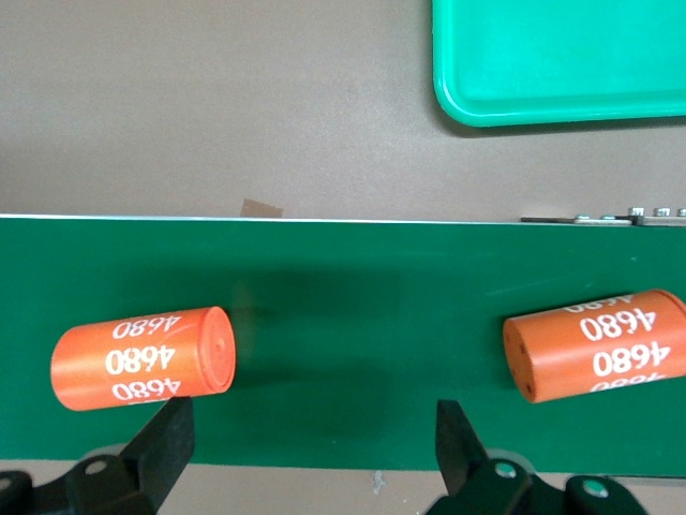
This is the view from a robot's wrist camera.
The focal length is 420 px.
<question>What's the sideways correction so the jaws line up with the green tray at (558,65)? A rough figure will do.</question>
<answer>Approximately 0.16 m right.</answer>
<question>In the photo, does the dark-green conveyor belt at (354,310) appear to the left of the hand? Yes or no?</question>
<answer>no</answer>
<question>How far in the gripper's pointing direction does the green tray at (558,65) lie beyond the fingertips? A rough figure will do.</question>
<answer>0.14 m in the pointing direction.</answer>
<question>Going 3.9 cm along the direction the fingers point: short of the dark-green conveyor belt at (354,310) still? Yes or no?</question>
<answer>yes</answer>
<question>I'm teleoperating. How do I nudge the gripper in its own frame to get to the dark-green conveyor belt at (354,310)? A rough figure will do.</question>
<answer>The gripper should go 0.02 m right, 0.02 m up and 0.08 m forward.</answer>
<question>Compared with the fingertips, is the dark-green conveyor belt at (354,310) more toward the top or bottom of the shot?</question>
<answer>The dark-green conveyor belt at (354,310) is closer to the top edge than the fingertips.</answer>
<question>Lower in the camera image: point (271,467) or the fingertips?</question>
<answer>In the camera image, point (271,467) appears lower than the fingertips.</answer>
